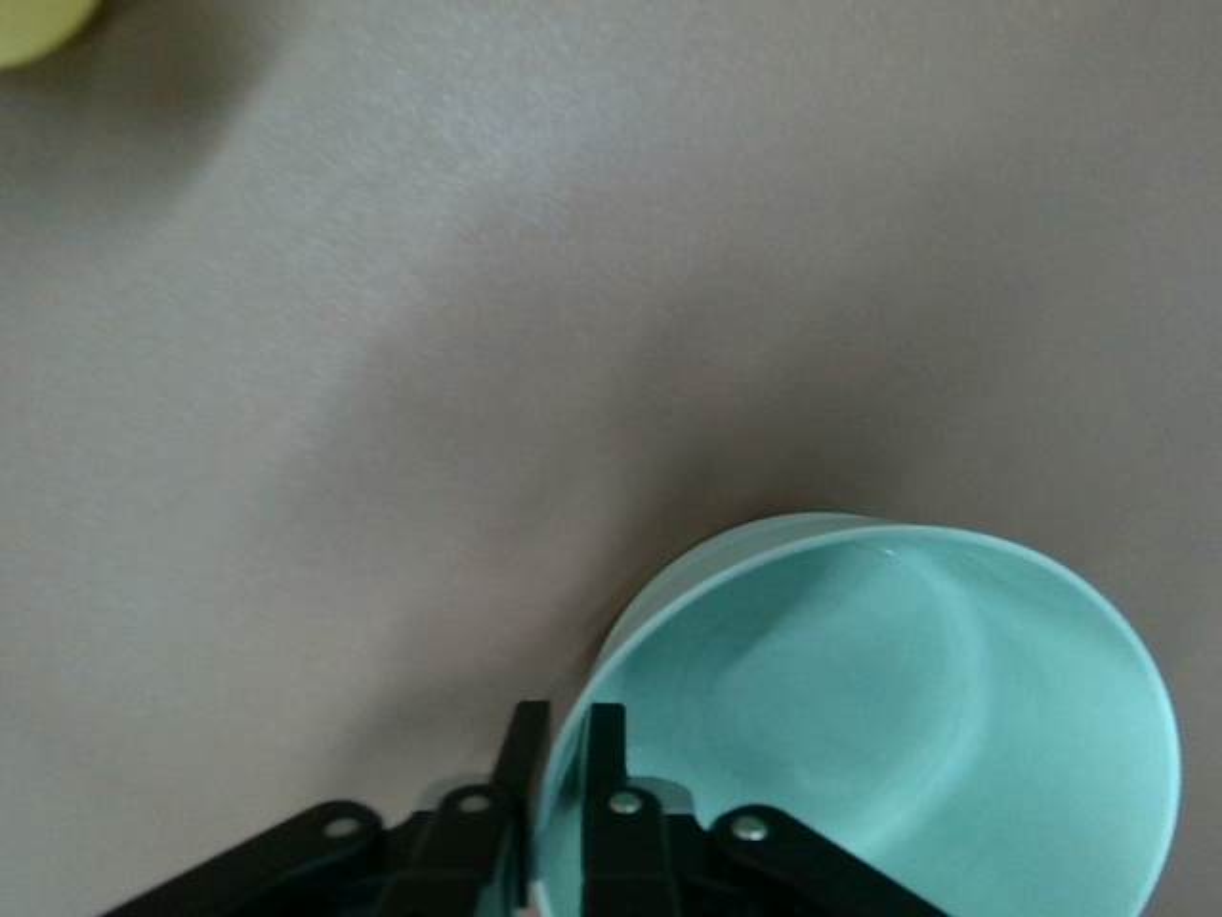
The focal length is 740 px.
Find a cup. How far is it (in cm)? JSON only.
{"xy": [919, 688], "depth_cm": 18.1}
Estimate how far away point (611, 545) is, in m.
0.17
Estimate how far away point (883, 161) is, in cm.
15.1
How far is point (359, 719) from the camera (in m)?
0.17
